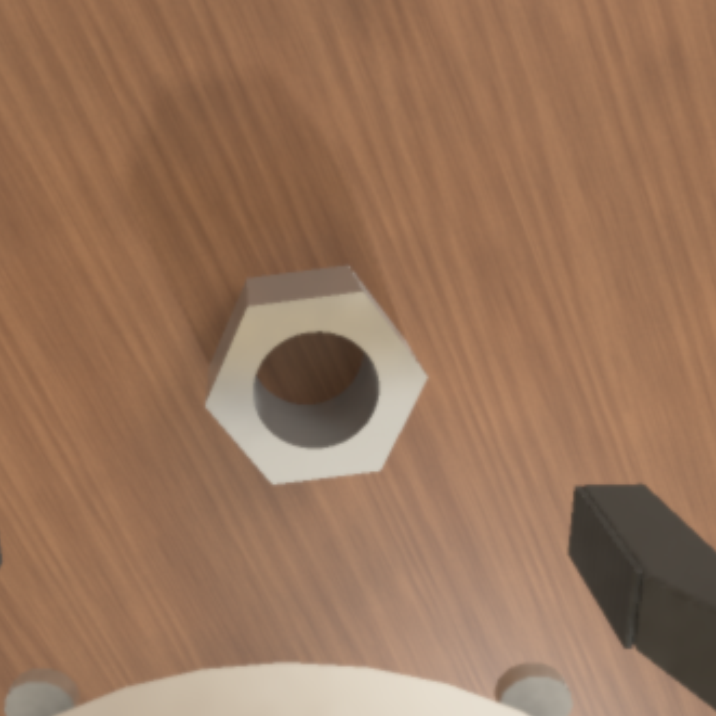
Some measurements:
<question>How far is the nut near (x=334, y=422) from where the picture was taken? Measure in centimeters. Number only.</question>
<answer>13.4</answer>
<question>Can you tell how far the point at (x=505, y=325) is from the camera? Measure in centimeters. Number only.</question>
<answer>14.2</answer>
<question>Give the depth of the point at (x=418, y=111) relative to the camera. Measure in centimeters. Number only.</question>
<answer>12.5</answer>
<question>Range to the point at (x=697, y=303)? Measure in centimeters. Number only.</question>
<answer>14.6</answer>
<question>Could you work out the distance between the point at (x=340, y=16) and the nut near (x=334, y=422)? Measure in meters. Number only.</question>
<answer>0.070</answer>
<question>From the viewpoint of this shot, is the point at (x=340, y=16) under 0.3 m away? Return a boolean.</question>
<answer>True</answer>
